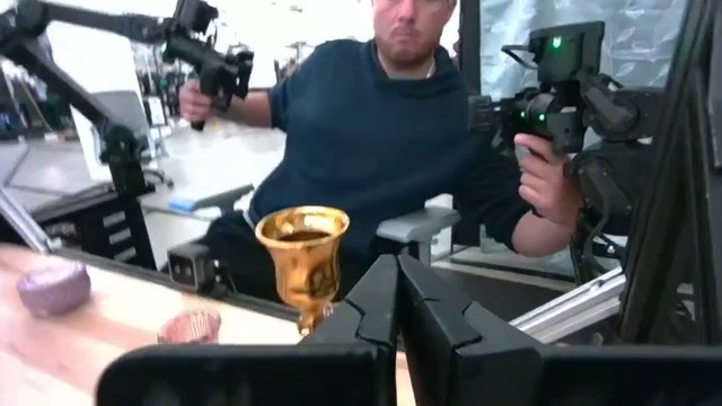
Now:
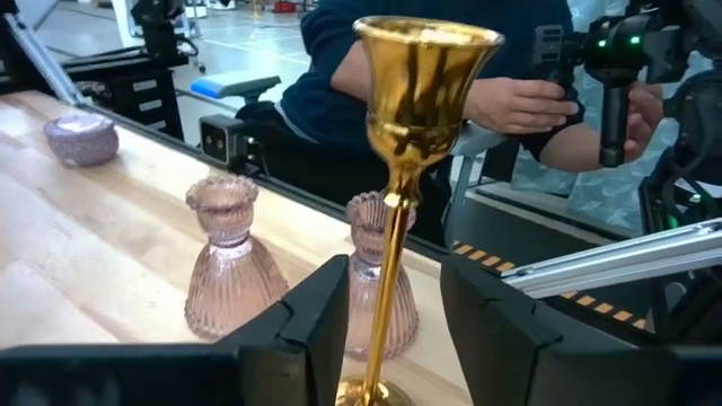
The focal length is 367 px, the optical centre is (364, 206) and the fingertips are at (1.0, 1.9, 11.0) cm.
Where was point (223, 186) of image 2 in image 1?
[190, 322]
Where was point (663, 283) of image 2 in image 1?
[591, 334]
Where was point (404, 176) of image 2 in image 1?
[311, 316]
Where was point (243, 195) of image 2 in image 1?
[207, 328]
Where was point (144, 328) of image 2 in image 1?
out of view
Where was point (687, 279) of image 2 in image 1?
[604, 328]
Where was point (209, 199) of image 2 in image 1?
[177, 336]
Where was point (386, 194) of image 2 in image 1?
[302, 328]
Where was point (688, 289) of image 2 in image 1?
[605, 338]
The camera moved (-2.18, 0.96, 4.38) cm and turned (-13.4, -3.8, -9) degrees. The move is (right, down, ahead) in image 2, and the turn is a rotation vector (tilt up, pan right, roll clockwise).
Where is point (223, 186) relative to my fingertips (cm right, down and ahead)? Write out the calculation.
In image 1: (190, 322)
Lens distortion: small, but the point shifts too little to triangulate reliably
Depth ≈ 19.8 cm
Right of the camera = (x − centre x) × depth / focal length = (223 − 364) × 19.8 / 367 = -7.6 cm
Down from the camera = (y − centre y) × depth / focal length = (186 − 206) × 19.8 / 367 = -1.1 cm
From the fingertips = (right, down, depth) − fingertips = (-7.6, -1.1, 19.8) − (1.0, 1.9, 11.0) = (-8.6, -3.0, 8.8) cm
Between the fingers? no
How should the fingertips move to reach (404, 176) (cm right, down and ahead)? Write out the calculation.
In image 1: (311, 316)
Lens distortion: small
Without the rotation = (311, 316) rotated by (13.4, 3.8, 9) degrees = (328, 220)
Parallax in x = 328 − 404 = -76 px
Pixels from centre = 328 − 364 = -36 px
Depth = (focal length × move right − pixels from centre × move ahead) / parallax = (367 × (-2.18) − (-36) × 4.38) / (-76) = (-800.06 − (-157.68)) / (-76) = -642.38 / (-76) = 8.5 cm
Right of the camera = (x − centre x) × depth / focal length = (404 − 364) × 8.5 / 367 = 0.9 cm
Down from the camera = (y − centre y) × depth / focal length = (176 − 206) × 8.5 / 367 = -0.7 cm
From the fingertips = (right, down, depth) − fingertips = (0.9, -0.7, 8.5) − (1.0, 1.9, 11.0) = (-0.1, -2.6, -2.5) cm
Between the fingers? no
